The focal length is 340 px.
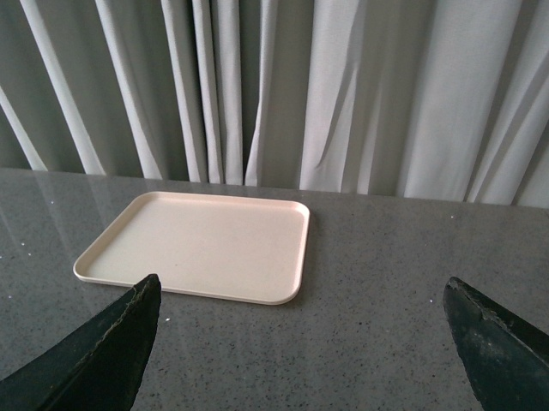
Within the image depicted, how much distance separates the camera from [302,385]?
0.326 metres

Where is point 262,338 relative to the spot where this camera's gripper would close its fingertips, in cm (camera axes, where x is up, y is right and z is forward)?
(-11.9, -2.1, 27.2)

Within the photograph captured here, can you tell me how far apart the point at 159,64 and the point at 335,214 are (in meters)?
0.403

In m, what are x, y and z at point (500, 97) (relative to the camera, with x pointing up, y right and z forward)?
(0.162, 0.326, 0.488)

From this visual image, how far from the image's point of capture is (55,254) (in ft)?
1.646

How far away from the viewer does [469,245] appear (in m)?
0.504

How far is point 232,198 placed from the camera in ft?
1.997

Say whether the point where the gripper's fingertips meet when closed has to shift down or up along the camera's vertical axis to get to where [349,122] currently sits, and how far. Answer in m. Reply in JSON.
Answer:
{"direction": "up", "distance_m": 0.159}

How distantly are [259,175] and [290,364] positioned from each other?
14.81 inches

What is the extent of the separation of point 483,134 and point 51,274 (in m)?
0.664

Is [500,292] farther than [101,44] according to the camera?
No

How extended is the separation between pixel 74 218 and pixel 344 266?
1.514 ft

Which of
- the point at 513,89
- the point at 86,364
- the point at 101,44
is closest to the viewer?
the point at 86,364

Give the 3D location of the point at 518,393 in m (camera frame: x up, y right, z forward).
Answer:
(-0.040, 0.053, 0.073)

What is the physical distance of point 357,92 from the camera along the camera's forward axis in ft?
1.649

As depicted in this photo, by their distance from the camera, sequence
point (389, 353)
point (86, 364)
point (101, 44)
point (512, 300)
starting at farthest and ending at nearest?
1. point (101, 44)
2. point (512, 300)
3. point (389, 353)
4. point (86, 364)

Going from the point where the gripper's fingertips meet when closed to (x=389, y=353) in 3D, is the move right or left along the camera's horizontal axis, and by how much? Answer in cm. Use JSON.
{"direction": "right", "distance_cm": 11.1}

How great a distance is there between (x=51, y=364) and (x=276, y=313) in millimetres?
353

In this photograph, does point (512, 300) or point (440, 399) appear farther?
point (512, 300)

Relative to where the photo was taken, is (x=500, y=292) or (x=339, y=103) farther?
(x=339, y=103)

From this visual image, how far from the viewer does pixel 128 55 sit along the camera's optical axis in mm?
564

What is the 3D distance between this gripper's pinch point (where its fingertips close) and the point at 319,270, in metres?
0.372

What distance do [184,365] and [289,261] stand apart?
194 mm

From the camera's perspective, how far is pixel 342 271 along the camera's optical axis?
18.16 inches

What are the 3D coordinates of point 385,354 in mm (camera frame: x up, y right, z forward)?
(-151, 115, 353)

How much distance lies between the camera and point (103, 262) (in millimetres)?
483

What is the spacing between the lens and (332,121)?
534 millimetres
